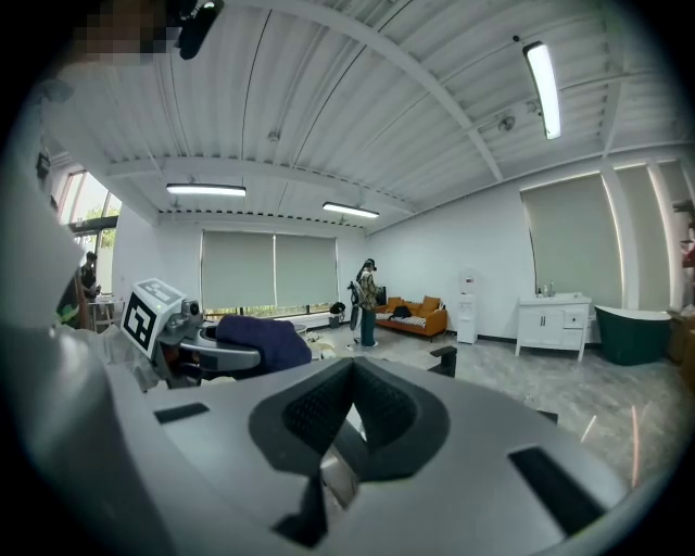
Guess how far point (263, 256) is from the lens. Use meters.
About 3.683 m.

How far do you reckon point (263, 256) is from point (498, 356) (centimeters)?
About 494.9 cm.

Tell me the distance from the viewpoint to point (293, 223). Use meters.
About 3.876 m.

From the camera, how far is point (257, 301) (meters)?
About 3.577 m.

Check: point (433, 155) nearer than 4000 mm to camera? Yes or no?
Yes.

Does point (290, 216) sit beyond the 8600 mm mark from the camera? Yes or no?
No.

